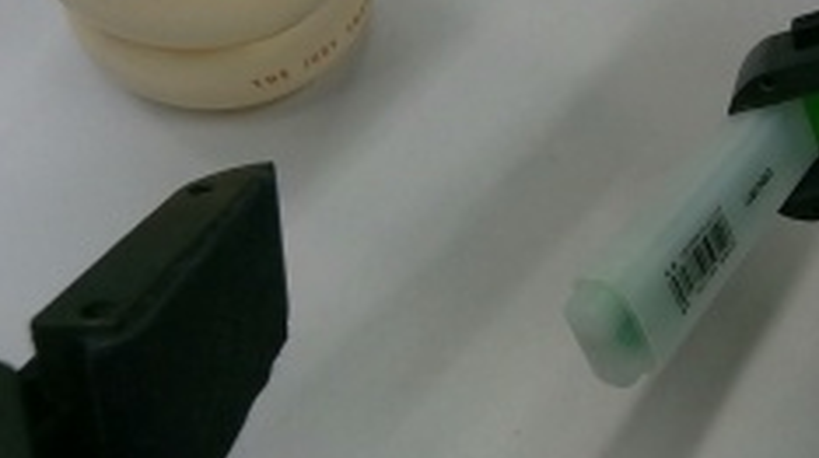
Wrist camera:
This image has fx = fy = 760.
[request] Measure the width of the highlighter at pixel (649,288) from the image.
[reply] 0.9 inches
